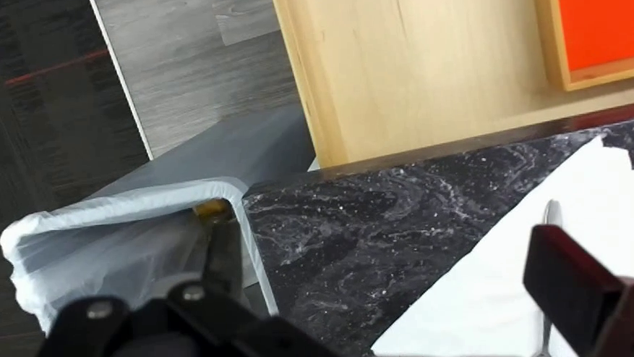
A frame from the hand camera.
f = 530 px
<question>How far does pixel (525, 190) lie from the point of view of this shot? Roughly is fine.</question>
<answer>Approximately 393 millimetres</answer>
<question>Could you estimate how far pixel (150, 52) is from the camera? Roughly is fine.</question>
<answer>Approximately 1324 millimetres</answer>
<question>Seen from the camera, which is farther off, pixel (611, 308) or pixel (546, 166)?</question>
<answer>Pixel (546, 166)</answer>
<question>How far is pixel (403, 248) to pixel (611, 308)? Roughly is fine.</question>
<answer>Approximately 301 millimetres</answer>
<question>Which is nearer to the camera, would you say: pixel (403, 248) or pixel (9, 105)?</question>
<answer>Pixel (403, 248)</answer>
<question>What's the depth of pixel (577, 211) in this frame? Roughly is fine.</question>
<answer>Approximately 391 millimetres</answer>
